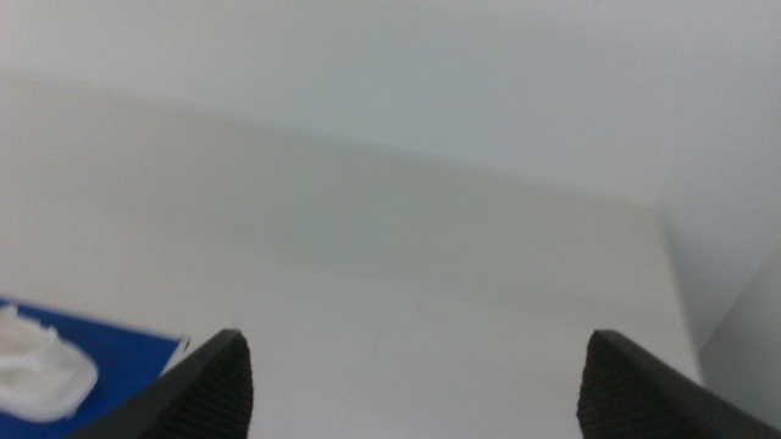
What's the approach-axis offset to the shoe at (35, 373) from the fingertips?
0.190 m
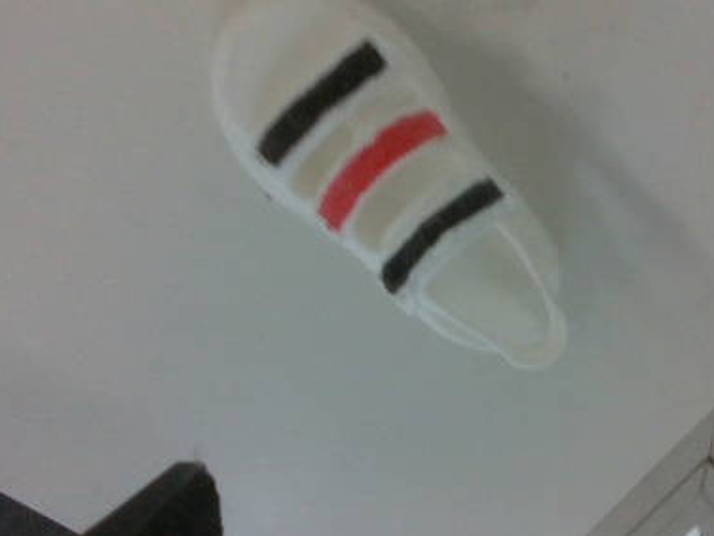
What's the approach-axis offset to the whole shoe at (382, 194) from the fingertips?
0.116 m
